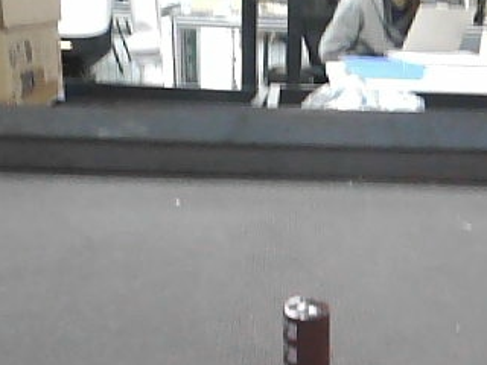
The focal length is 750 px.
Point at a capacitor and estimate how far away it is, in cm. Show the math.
Location: (306, 336)
Edges: (283, 336), (329, 336)
Size in the image = 329 − 283 = 46 px
Actual size ≈ 2.7 cm
Distance from the camera = focal length × actual size ÷ size in the image = 750 × 2.7 ÷ 46 = 44.0 cm
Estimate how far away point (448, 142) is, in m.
0.909
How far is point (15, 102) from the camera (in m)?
0.913
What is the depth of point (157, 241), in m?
0.687
